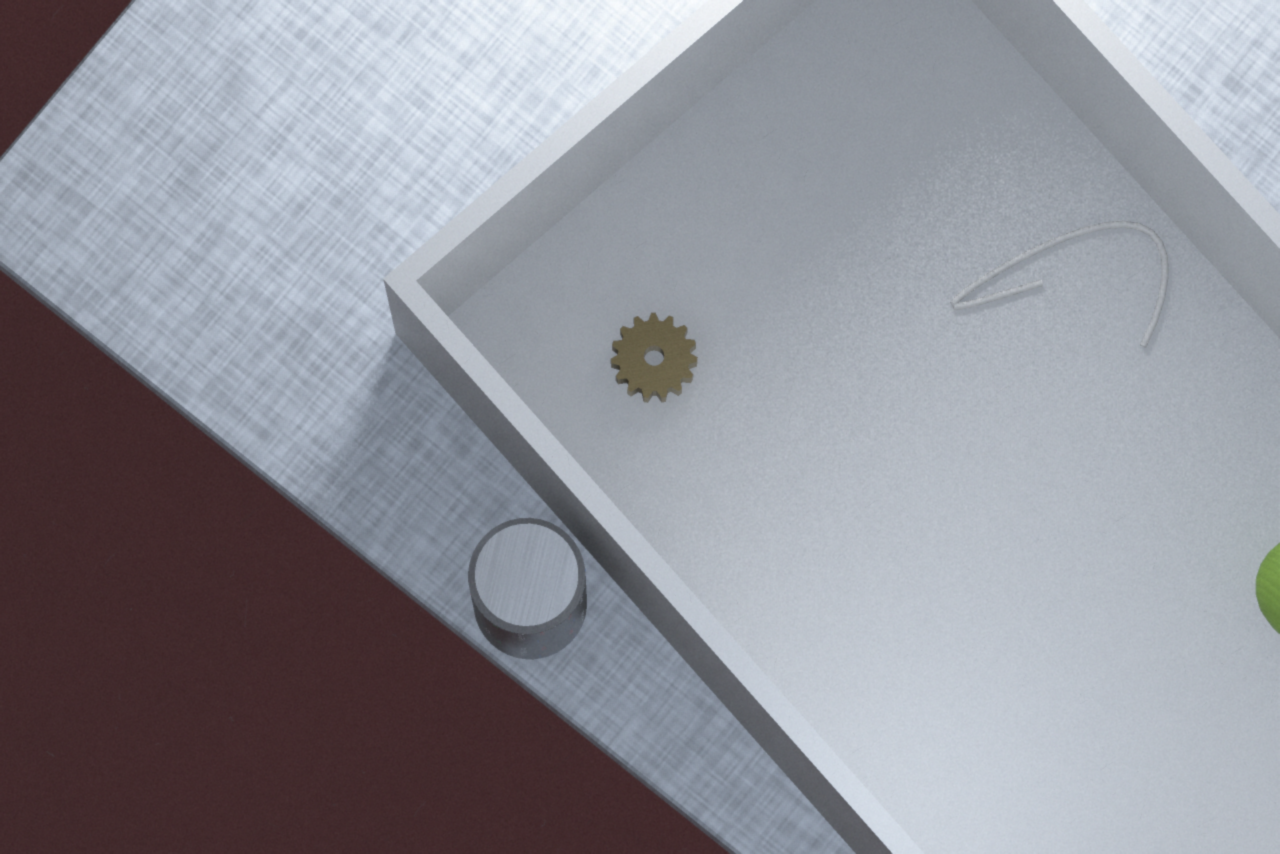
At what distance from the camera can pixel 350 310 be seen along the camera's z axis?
11.105ft

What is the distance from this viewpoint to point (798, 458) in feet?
11.049

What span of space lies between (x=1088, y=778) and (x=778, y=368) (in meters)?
0.300

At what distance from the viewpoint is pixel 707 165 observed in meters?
3.396

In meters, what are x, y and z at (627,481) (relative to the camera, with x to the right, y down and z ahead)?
(-0.007, 0.032, 3.365)

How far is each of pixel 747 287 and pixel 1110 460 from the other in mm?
235

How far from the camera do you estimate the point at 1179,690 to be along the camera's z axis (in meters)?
3.346

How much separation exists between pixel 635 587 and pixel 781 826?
6.73 inches

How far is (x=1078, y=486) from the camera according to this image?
336.5cm

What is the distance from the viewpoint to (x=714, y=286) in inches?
133.25

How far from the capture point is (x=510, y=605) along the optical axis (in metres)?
3.233

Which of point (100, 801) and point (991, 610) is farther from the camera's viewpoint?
point (100, 801)

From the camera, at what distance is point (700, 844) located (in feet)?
13.958

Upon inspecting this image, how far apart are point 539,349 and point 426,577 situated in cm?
14.9

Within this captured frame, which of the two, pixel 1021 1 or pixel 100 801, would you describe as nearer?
pixel 1021 1

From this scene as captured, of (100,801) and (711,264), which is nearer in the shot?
(711,264)

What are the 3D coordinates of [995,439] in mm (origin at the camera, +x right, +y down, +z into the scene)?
(208, 7, 3370)

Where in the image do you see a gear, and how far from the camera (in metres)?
[654,374], 3.359 metres
